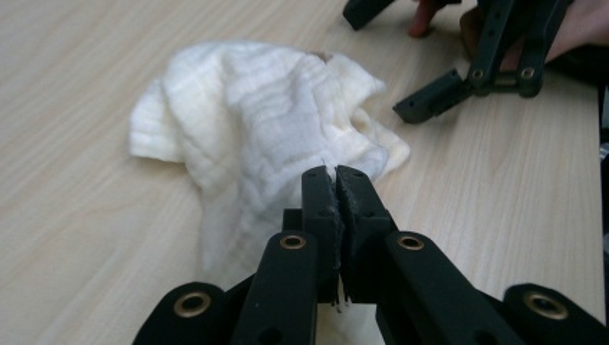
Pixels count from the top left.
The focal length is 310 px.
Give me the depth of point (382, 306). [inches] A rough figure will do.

~3 inches

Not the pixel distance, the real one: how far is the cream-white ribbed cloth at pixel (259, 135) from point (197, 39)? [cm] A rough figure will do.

~13 centimeters

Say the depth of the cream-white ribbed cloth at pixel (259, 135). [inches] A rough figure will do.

~5 inches

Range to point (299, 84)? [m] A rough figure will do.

~0.16 meters

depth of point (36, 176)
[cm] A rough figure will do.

~16 centimeters

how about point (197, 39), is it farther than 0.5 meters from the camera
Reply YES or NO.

NO

